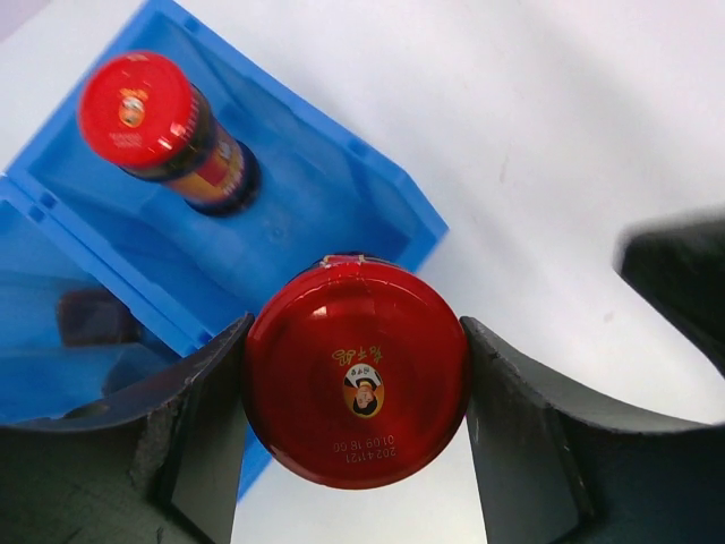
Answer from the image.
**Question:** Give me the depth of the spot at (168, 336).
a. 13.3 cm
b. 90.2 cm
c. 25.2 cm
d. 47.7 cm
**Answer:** c. 25.2 cm

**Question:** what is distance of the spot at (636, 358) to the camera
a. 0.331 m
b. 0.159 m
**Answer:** a. 0.331 m

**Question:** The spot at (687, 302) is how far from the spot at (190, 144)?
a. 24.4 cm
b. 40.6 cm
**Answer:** a. 24.4 cm

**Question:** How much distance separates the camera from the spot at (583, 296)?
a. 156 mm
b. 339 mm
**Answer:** b. 339 mm

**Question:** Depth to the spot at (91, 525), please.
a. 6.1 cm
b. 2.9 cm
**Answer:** a. 6.1 cm

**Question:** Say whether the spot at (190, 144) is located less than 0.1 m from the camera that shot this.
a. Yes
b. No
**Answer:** b. No

